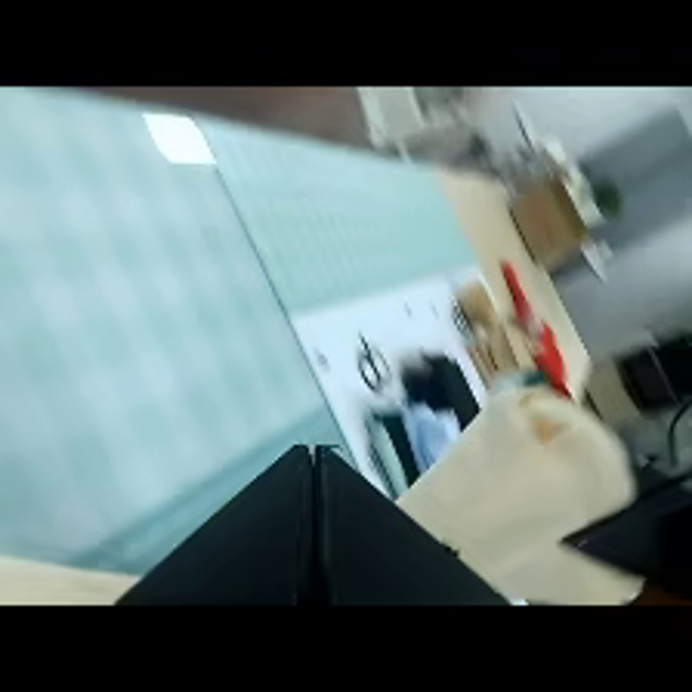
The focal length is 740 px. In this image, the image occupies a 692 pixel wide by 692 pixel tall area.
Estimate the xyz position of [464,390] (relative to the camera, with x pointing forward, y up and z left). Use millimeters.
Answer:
(1194, -53, -230)

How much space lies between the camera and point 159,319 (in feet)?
2.278

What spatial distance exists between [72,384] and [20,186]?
17.1 centimetres

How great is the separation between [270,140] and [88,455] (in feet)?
2.192

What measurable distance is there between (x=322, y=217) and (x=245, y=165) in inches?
7.85

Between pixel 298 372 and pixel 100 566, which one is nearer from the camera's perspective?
pixel 100 566

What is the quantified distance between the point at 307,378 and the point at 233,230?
7.82 inches

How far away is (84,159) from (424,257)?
0.957 m

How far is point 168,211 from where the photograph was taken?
77.7cm

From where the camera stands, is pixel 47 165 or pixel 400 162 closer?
pixel 47 165

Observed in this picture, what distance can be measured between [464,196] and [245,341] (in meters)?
1.442

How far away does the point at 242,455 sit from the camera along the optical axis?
0.723 meters

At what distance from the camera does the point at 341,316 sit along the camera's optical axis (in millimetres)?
1055

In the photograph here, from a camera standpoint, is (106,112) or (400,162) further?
(400,162)

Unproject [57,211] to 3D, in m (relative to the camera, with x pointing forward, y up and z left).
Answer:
(0.630, 0.124, 0.225)

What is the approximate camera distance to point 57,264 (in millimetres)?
606

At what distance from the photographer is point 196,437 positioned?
67.2cm

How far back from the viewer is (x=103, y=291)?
64.2 centimetres

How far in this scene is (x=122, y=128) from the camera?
75.9 centimetres

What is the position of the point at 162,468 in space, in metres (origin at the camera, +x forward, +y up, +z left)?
(0.619, -0.092, 0.133)

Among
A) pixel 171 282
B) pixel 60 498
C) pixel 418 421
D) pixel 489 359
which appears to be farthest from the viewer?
pixel 489 359

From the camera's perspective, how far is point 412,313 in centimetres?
132.3

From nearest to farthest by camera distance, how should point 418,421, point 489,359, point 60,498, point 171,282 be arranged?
point 60,498 → point 171,282 → point 418,421 → point 489,359
